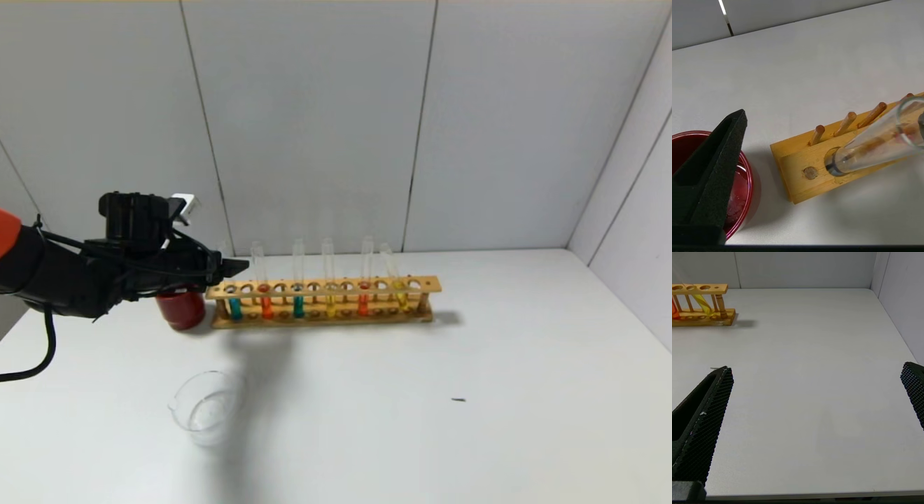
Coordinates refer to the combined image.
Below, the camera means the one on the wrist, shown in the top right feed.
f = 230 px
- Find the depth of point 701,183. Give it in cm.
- Maybe 7.9 cm.
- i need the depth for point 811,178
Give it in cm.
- It's roughly 16.3 cm from the lens.
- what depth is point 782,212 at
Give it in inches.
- Point 782,212 sits about 9.4 in away.
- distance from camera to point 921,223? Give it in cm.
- I'd say 23.7 cm.
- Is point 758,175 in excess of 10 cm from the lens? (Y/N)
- Y
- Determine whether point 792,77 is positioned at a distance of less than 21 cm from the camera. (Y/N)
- N
